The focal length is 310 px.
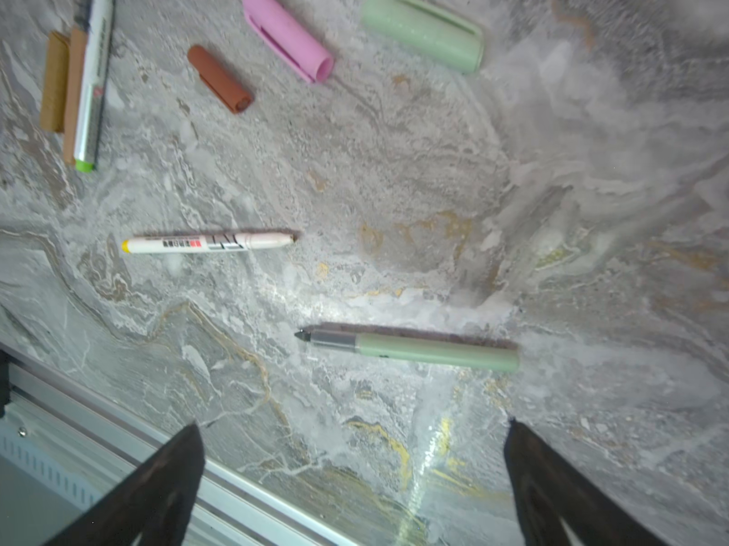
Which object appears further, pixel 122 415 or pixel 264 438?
pixel 122 415

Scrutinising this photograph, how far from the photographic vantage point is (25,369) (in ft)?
0.900

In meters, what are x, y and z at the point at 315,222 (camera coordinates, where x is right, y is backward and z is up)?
(-0.029, -0.175, 0.028)

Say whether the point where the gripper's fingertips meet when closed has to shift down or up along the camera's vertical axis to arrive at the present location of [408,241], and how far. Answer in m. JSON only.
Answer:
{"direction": "up", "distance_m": 0.064}

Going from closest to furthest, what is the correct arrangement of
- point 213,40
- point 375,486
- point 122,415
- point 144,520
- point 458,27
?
point 144,520
point 458,27
point 213,40
point 375,486
point 122,415

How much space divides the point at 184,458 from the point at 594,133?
0.615 ft

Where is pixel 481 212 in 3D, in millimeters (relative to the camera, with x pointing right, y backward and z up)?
(57, -152, 28)

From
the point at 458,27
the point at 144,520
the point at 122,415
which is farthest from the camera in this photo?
the point at 122,415

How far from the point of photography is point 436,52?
0.454 feet

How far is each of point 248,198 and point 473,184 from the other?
12.7 centimetres

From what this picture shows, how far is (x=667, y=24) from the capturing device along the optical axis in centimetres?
12.1

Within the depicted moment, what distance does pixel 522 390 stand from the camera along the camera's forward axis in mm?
165

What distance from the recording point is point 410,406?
18.3 cm

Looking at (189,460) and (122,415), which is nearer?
(189,460)

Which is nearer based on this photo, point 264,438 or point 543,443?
point 543,443

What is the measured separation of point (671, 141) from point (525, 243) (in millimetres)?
64

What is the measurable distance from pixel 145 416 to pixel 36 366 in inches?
5.01

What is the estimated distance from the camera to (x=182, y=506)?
8.4cm

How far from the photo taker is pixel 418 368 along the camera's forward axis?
0.581 feet

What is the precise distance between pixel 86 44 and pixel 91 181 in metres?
0.081

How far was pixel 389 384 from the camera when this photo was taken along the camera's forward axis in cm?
18.4

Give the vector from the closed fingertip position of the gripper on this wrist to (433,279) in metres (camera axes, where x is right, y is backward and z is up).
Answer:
(0.042, -0.069, 0.045)

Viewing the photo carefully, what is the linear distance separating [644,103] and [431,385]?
6.06 inches

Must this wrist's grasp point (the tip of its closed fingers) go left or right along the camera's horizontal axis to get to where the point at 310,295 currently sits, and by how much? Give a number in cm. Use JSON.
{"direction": "left", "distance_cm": 2.7}

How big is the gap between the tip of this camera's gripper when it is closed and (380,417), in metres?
0.101

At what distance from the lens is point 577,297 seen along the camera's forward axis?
14.9 centimetres

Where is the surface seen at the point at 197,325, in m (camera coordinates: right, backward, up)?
(-0.117, -0.212, -0.034)
